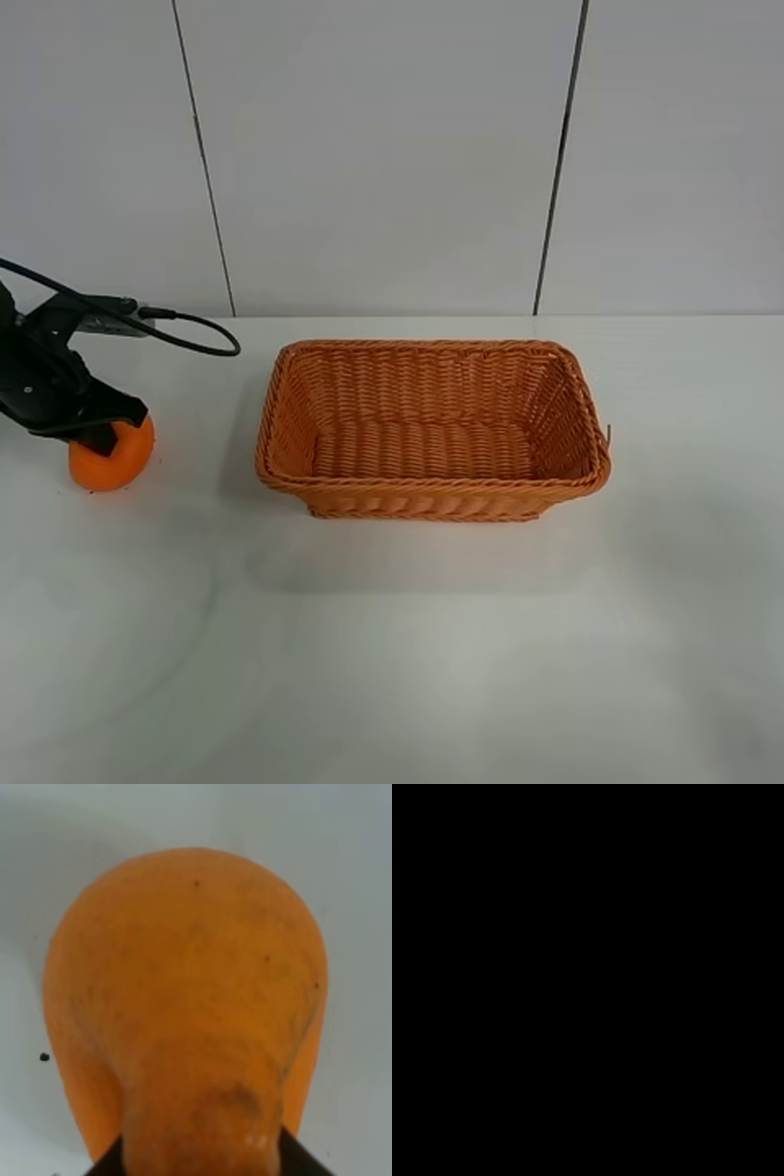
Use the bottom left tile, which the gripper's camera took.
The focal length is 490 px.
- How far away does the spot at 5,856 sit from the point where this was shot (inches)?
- About 5.3 inches.
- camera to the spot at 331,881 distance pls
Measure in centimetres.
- Looks like 14.3 centimetres.
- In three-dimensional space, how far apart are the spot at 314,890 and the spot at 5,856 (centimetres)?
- Close to 8.6 centimetres.
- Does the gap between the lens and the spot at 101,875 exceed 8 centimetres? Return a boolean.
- True
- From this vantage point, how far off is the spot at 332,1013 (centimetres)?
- I'd say 14.8 centimetres.
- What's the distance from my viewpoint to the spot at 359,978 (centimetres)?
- The camera is 14.7 centimetres from the spot at 359,978.
